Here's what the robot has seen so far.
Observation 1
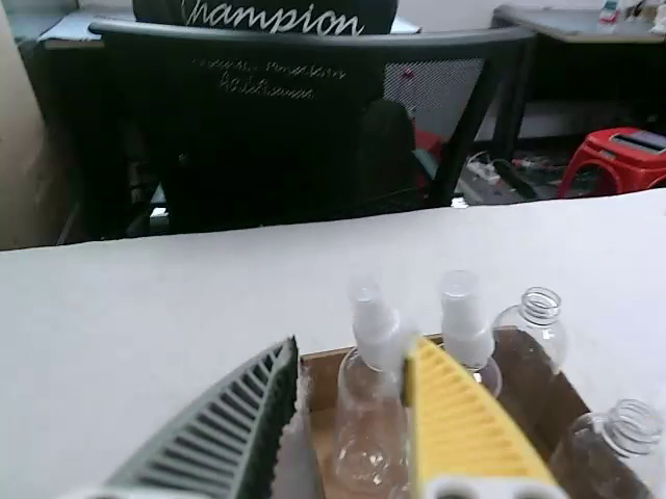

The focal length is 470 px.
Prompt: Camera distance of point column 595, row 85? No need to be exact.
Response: 82 in

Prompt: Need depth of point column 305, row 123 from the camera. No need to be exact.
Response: 23 in

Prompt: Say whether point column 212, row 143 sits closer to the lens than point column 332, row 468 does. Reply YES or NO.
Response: NO

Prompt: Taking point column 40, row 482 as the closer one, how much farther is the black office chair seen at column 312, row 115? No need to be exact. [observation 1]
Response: 11 in

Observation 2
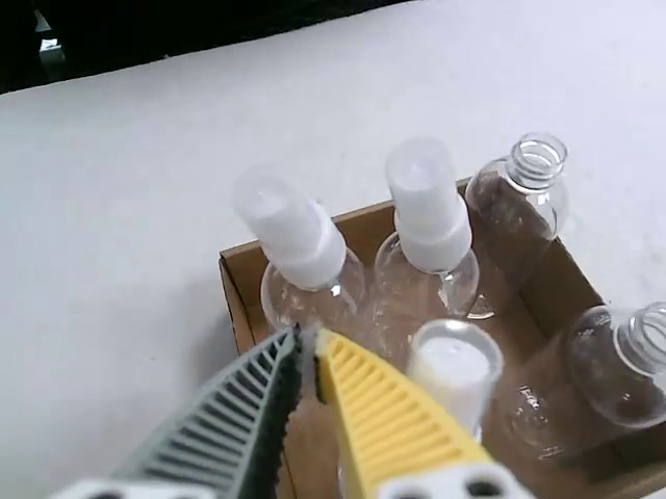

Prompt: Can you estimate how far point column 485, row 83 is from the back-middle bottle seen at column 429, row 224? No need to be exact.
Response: 11 in

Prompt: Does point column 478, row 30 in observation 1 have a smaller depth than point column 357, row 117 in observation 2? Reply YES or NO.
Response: NO

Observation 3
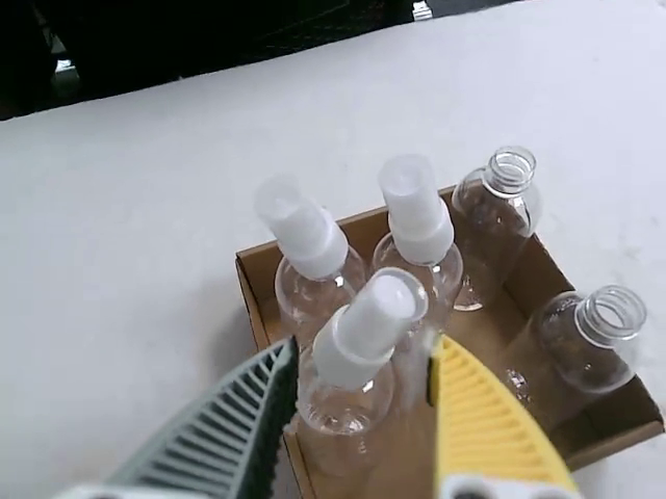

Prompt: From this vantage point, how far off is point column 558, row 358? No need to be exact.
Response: 7 in

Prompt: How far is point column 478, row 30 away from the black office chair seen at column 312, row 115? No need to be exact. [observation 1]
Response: 8 in

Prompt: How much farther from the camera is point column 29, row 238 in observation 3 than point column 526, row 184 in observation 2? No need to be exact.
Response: 6 in

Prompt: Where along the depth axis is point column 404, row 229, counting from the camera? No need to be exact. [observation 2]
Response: 6 in

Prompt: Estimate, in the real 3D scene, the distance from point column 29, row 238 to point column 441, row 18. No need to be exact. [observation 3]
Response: 16 in

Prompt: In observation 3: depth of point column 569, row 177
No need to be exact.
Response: 14 in

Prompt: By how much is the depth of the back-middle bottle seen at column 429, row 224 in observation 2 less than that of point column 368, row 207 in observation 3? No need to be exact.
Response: 8 in

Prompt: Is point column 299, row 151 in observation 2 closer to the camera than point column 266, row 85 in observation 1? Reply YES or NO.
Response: YES

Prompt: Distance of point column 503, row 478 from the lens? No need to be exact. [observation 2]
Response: 3 in

